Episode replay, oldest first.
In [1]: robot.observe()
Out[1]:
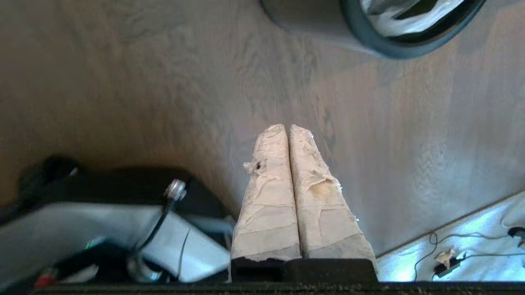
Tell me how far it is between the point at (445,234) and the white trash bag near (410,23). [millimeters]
1237
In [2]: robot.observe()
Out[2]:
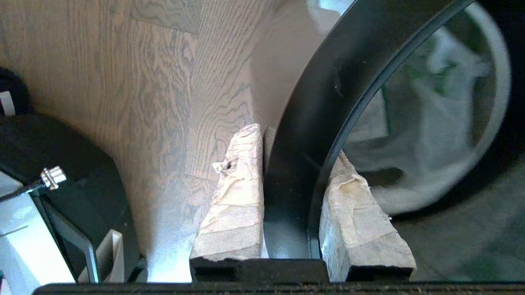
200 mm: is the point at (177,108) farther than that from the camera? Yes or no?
yes
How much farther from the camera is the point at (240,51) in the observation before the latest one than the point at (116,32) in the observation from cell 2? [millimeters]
88
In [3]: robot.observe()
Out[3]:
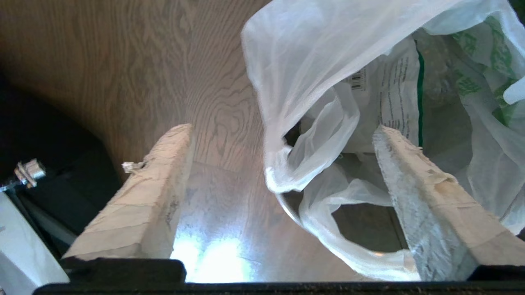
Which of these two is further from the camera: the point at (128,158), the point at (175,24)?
point at (128,158)
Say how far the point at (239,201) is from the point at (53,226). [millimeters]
360
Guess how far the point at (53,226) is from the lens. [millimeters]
400
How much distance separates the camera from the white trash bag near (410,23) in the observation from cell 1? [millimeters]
301
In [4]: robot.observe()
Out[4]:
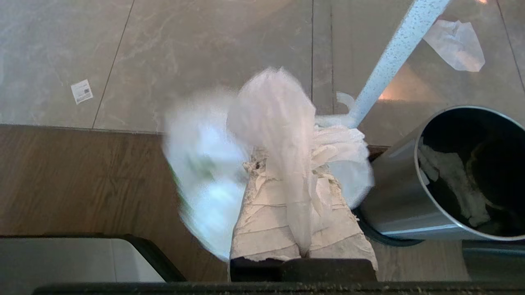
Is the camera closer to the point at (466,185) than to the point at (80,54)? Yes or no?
yes
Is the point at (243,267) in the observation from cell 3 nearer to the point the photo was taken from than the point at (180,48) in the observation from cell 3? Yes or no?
no
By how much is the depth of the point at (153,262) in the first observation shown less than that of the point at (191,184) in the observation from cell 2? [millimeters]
163
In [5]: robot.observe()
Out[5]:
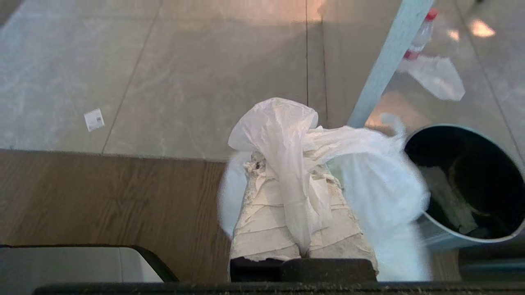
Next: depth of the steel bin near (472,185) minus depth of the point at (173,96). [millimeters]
-396
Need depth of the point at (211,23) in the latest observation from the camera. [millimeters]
1076
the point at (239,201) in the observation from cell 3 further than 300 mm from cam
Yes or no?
yes
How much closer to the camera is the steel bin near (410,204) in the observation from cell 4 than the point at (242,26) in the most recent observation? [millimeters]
596
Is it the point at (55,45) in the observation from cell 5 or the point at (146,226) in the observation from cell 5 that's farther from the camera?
point at (55,45) in the observation from cell 5
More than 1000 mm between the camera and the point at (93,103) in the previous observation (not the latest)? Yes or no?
no
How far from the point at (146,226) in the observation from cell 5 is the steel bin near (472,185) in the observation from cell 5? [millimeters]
756
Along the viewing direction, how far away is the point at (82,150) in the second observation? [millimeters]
529
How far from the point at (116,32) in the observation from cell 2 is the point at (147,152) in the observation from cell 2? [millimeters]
265
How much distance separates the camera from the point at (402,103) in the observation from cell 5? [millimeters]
898
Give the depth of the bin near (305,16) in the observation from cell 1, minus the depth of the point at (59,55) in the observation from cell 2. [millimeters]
-143
